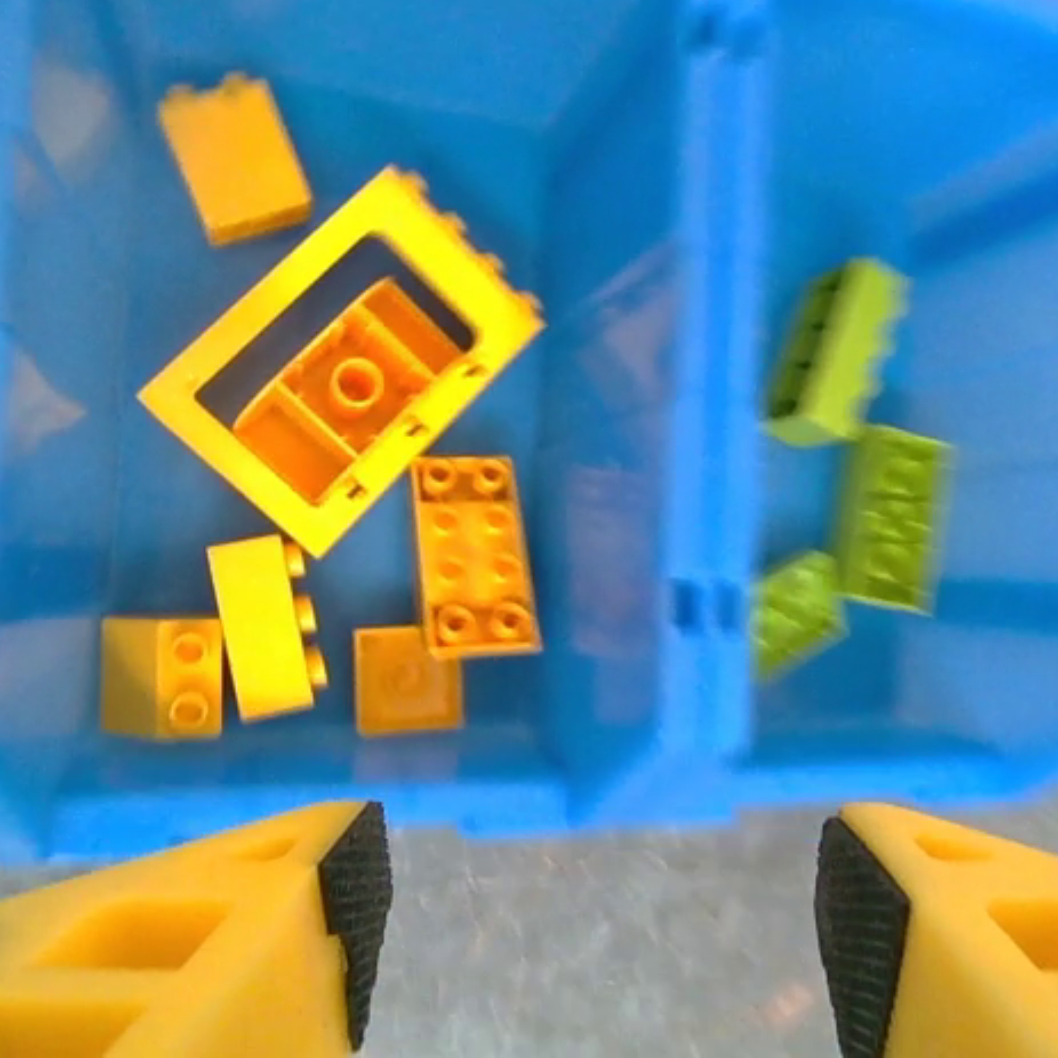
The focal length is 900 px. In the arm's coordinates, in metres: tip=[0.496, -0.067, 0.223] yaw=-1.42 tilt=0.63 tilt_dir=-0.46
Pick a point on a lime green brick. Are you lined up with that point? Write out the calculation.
Lime green brick: at (823, 385)
Where the gripper would land if lowered straight down: (366, 662)
Error right in the picture: about 0.150 m
Error up in the picture: about 0.088 m
Picture right, in the arm's axes = (cos(yaw), sin(yaw)) = (cos(-1.42), sin(-1.42)) = (0.150, -0.989)
Picture up, in the arm's axes = (-sin(yaw), cos(yaw)) = (0.989, 0.150)
Move = error right * picture right + error up * picture up = 0.150 * (0.150, -0.989) + 0.088 * (0.989, 0.150) = (0.110, -0.135) m
Goal = tip + move = (0.496, -0.067) + (0.110, -0.135) = (0.606, -0.202) m
Length of the move = sqrt(0.110^2 + (-0.135)^2) = 0.174 m
Lined up (within 0.02 m)? 0.174 >= 0.02, so no
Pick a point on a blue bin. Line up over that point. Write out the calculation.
Blue bin: at (672, 138)
Where the gripper would land if lowered straight down: (366, 662)
Error right in the picture: about 0.059 m
Error up in the picture: about 0.129 m
Picture right, in the arm's axes = (cos(yaw), sin(yaw)) = (cos(-1.42), sin(-1.42)) = (0.150, -0.989)
Picture up, in the arm's axes = (-sin(yaw), cos(yaw)) = (0.989, 0.150)
Move = error right * picture right + error up * picture up = 0.059 * (0.150, -0.989) + 0.129 * (0.989, 0.150) = (0.136, -0.039) m
Goal = tip + move = (0.496, -0.067) + (0.136, -0.039) = (0.632, -0.106) m
Length of the move = sqrt(0.136^2 + (-0.039)^2) = 0.141 m
Lined up to begin with (within 0.02 m)? 0.141 >= 0.02, so no
